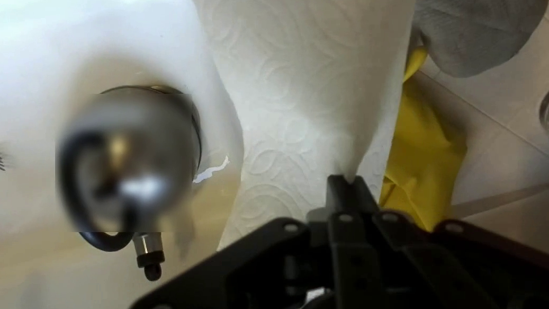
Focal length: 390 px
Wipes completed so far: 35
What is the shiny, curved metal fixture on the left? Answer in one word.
Faucet
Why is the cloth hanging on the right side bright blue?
It's yellow, not blue.
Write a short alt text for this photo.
Black gripper holding a white paper towel beside a sink
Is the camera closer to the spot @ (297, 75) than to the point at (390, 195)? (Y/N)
Y
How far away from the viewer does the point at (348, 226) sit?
approximately 12.2 cm
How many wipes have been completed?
35 wipes
